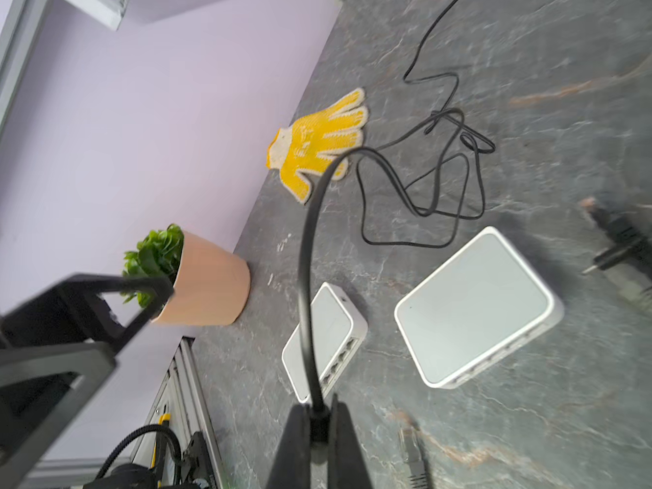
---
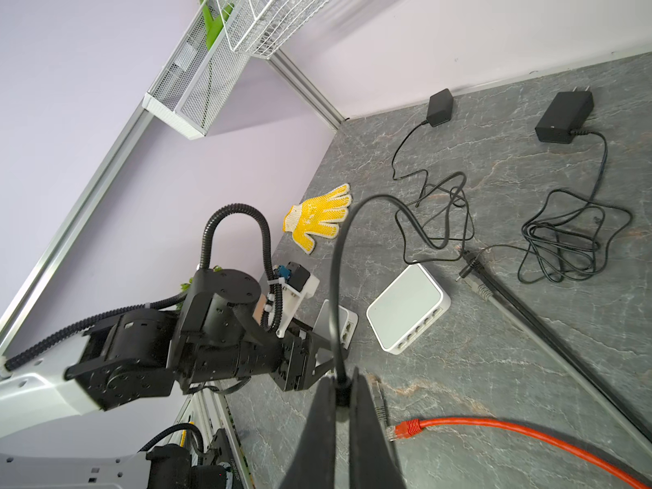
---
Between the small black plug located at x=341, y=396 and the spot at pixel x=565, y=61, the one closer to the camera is the small black plug located at x=341, y=396.
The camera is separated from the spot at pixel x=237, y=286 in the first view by fifty-two centimetres.
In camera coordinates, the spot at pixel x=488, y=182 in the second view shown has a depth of thirty-six centimetres.
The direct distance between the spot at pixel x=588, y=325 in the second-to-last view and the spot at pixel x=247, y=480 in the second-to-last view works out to forty centimetres.
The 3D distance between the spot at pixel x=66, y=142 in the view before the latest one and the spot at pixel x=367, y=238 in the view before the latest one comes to forty-eight centimetres.
